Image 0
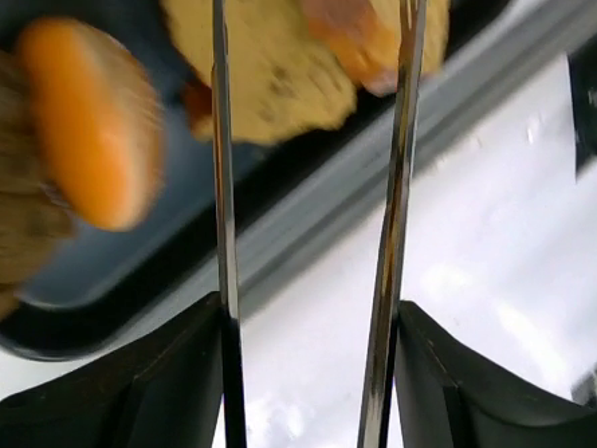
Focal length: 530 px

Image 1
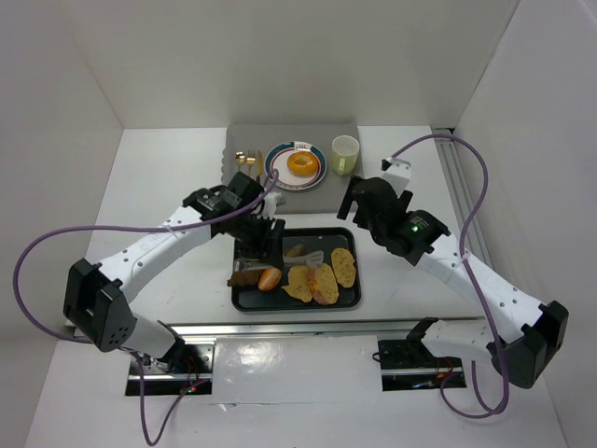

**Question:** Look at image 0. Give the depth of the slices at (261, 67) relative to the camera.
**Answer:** The depth is 0.239 meters.

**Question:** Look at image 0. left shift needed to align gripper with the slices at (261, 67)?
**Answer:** yep

